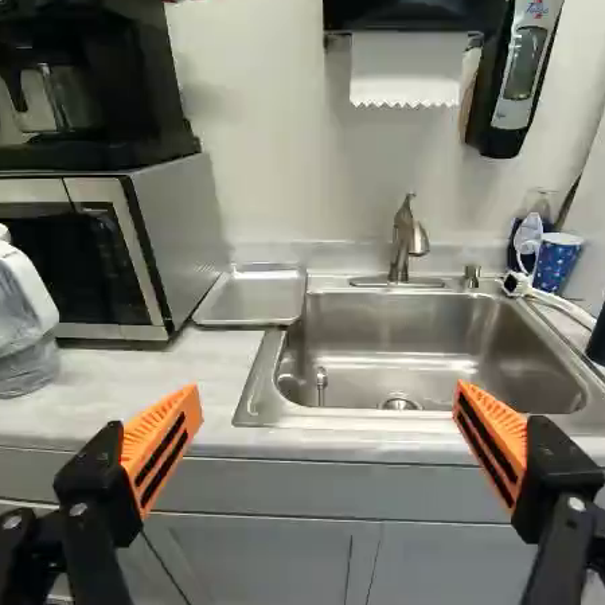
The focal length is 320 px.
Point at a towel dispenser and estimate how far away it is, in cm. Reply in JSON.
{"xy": [413, 11], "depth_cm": 50.8}
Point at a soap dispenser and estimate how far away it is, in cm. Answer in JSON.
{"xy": [516, 73], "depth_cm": 64.2}
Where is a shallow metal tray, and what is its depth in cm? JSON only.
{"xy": [254, 295], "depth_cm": 81.4}
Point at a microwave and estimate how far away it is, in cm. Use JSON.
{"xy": [124, 264], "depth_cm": 53.8}
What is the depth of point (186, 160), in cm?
66.5
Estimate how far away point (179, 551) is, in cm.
63.7
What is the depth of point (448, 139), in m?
0.794
